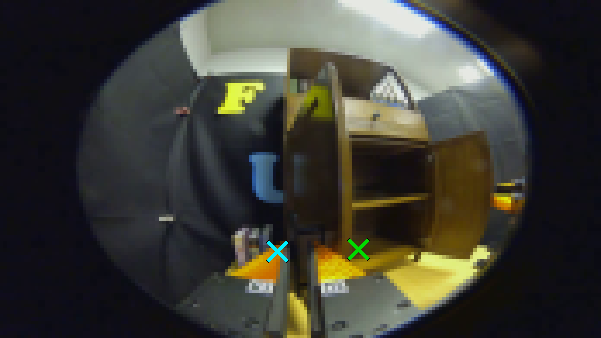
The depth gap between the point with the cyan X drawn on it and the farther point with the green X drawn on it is 18 inches.
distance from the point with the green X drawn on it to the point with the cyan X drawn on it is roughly 25 inches
